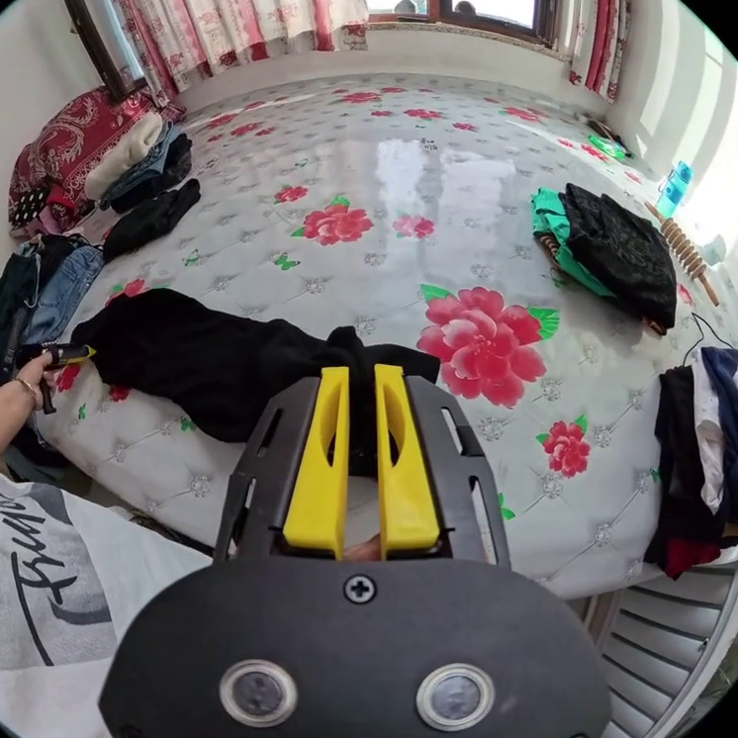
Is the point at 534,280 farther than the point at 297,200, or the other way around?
the point at 297,200

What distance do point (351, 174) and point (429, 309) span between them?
45.2 cm

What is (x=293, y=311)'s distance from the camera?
0.434m

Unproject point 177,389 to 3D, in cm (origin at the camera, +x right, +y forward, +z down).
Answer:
(-29.6, 36.6, 3.0)

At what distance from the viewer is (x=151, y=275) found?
1.674ft

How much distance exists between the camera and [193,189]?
0.623m

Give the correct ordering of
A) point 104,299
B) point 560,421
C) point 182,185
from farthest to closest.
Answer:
point 182,185, point 104,299, point 560,421

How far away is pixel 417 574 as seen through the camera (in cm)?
4.7

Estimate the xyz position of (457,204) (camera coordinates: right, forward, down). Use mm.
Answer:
(199, 538, -361)

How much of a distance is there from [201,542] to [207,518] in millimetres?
42

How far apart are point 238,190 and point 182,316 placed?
0.452 m

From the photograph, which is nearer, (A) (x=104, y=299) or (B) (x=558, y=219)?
(B) (x=558, y=219)

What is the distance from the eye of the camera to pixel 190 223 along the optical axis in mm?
579

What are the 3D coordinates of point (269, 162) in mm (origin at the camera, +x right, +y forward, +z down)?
(-288, 671, -625)

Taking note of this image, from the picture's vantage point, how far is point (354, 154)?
0.650 meters

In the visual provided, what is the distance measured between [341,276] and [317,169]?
41.5 centimetres

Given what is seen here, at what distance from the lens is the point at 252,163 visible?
2.241 feet

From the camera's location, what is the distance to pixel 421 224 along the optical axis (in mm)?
511

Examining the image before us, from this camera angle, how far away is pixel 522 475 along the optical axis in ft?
1.046

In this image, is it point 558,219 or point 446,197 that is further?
point 446,197

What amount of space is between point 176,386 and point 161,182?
82.7cm

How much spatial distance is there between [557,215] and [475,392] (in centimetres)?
40.1

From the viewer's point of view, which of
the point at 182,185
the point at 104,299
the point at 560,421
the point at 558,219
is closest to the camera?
the point at 560,421
